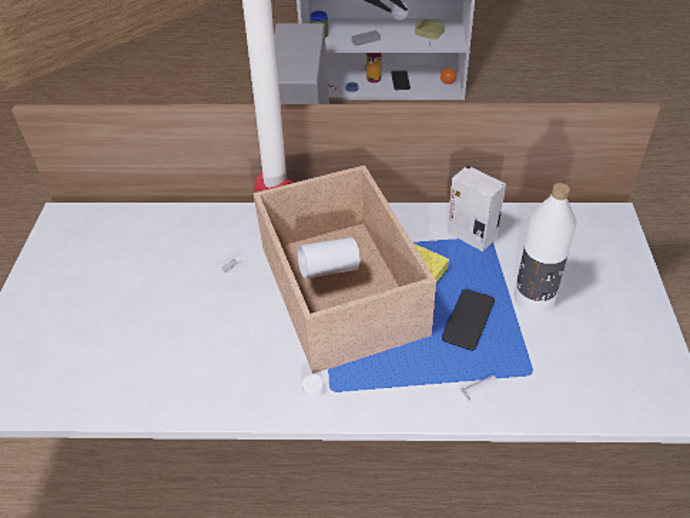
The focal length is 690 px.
distance from camera to the phone @ x=468, y=320? Measure in metres. -> 1.45 meters
Estimate the real-world distance between the box @ x=475, y=207 and the bottle @ x=545, y=251. Measure in metres. -> 0.24 meters
The mug @ x=328, y=257 — depth? Measure in metres. -> 1.42 meters
Please tell me the depth of the box @ x=475, y=207 as seen from the camera. Measure in metres. -> 1.53 meters
the depth at the bottle @ x=545, y=251? Measure in metres. -> 1.33 meters
Which object has the greater depth, the point at x=203, y=348 or the point at x=297, y=89? -> The point at x=297, y=89
The point at x=542, y=261 or the point at x=483, y=250: which one is farther away from the camera? -> The point at x=483, y=250
In this image, is the point at x=379, y=311 over 0.7 meters away from the camera? True or false? -> True
